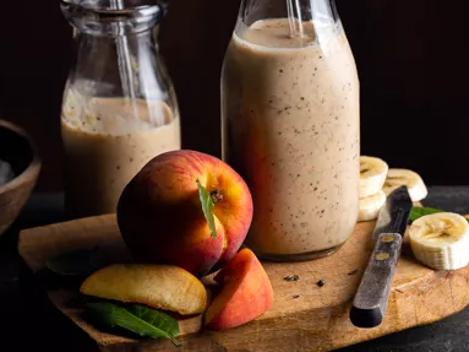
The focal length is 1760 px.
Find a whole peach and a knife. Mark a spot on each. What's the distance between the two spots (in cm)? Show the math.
Whole peach: pixel (181, 214), depth ~ 84.1 cm
Knife: pixel (382, 261), depth ~ 86.1 cm
Gap across the image ~ 10.2 cm
Depth gap = 86.1 - 84.1 = 2.0 cm
Straight-line distance = sqrt(gap across the image**2 + depth gap**2) = sqrt(10.2**2 + 2.0**2) = 10.4 cm
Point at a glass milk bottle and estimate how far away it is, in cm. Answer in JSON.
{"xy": [293, 102], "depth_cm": 86.5}
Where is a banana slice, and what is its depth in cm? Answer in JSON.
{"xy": [405, 180], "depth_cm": 99.5}
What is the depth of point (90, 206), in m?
0.978
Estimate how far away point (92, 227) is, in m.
0.941
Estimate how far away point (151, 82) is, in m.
0.981
